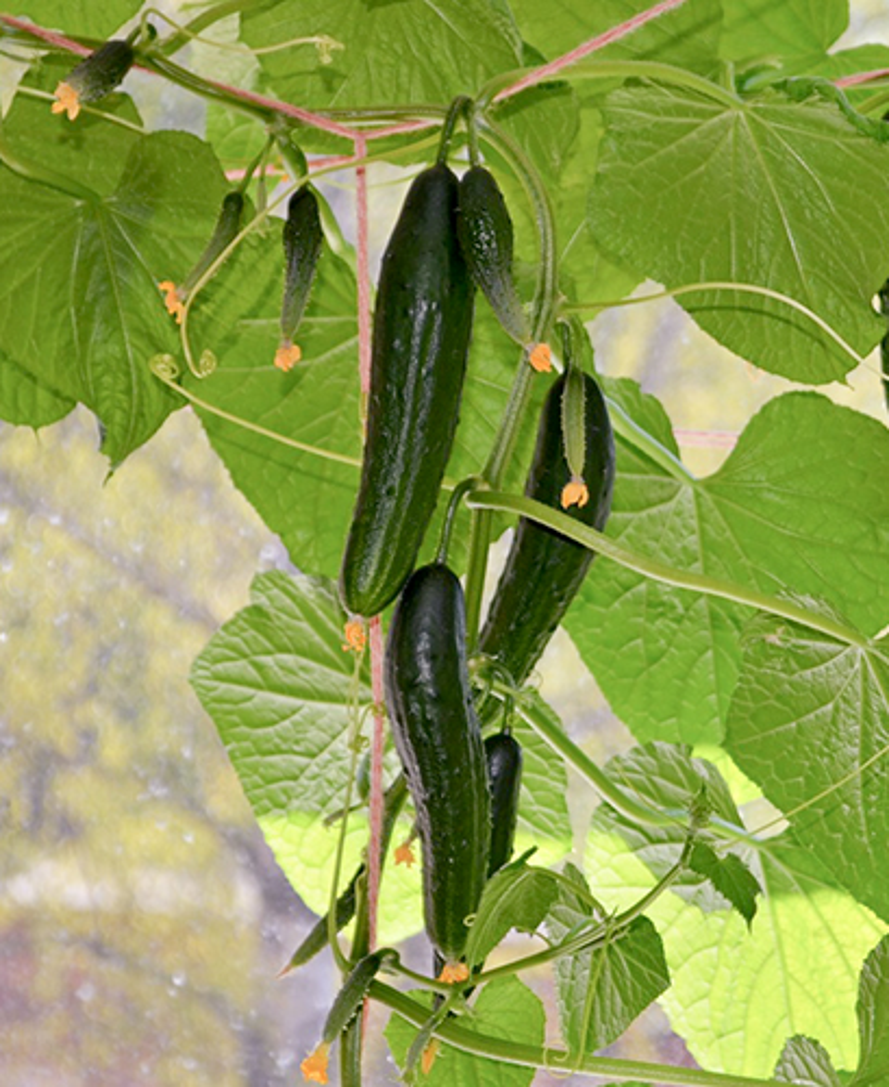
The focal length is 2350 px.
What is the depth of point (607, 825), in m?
1.125
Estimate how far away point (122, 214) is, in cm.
91.5
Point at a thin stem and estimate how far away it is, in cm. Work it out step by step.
Pixel: (668, 570)
Edges: (472, 496), (868, 644)
Span in pixels = √((868 − 472)² + (644 − 496)²) = 423 px
Actual span ≈ 14.0 cm
Depth = focal length × actual span ÷ span in pixels = 2350 × 14.0 ÷ 423 = 77.8 cm
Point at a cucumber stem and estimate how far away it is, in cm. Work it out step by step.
Pixel: (451, 127)
Edges: (440, 164), (464, 94)
Span in pixels = √((464 − 440)² + (164 − 94)²) = 74 px
Actual span ≈ 2.4 cm
Depth = focal length × actual span ÷ span in pixels = 2350 × 2.4 ÷ 74 = 76.2 cm
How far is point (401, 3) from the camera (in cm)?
92.8
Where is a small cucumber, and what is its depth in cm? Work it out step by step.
Pixel: (409, 394)
Edges: (370, 616), (440, 164)
Span in pixels = √((440 − 370)² + (616 − 164)²) = 457 px
Actual span ≈ 14.3 cm
Depth = focal length × actual span ÷ span in pixels = 2350 × 14.3 ÷ 457 = 73.5 cm
